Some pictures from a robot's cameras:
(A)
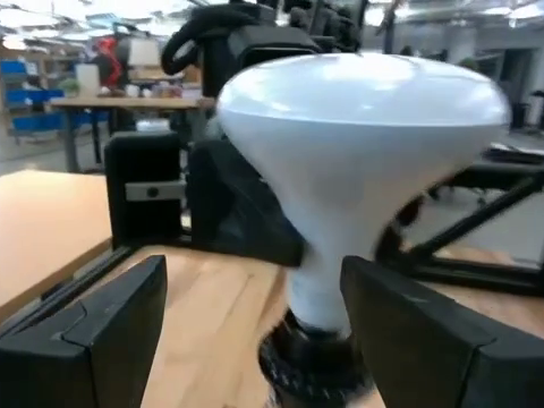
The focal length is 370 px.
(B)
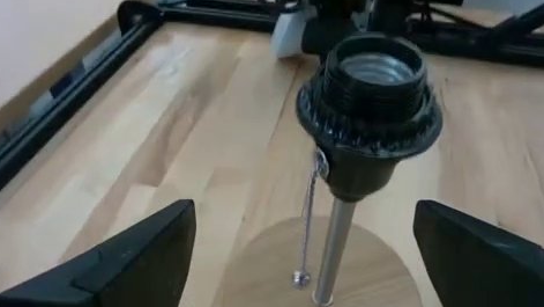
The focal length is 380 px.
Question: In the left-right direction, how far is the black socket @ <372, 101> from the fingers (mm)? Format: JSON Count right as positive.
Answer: {"right_mm": 21}

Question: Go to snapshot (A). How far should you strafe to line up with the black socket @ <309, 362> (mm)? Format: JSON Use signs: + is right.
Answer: {"right_mm": 29}

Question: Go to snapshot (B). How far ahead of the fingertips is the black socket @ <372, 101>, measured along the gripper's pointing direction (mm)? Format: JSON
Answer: {"answer_mm": 19}

